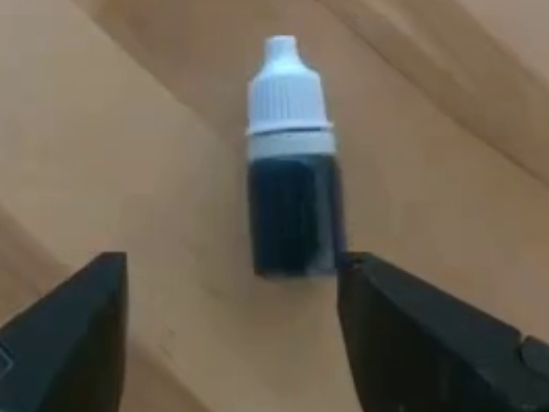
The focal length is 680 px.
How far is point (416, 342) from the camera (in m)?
0.080
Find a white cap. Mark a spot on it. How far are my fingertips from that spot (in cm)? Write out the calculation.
Where the fingertips would meet: pixel (251, 291), depth ≈ 10.9 cm
White cap: pixel (288, 98), depth ≈ 13.6 cm
Forward = object depth - fingertip depth = 13.6 - 10.9 = 2.7 cm
Right of the fingertips ≈ 1.0 cm
Down from the fingertips ≈ -3.4 cm
Total distance = sqrt(forward^2 + right^2 + down^2) = sqrt(2.7^2 + 1.0^2 + (-3.4)^2) = 4.5 cm
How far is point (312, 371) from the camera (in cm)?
14.4
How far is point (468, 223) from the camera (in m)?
0.144
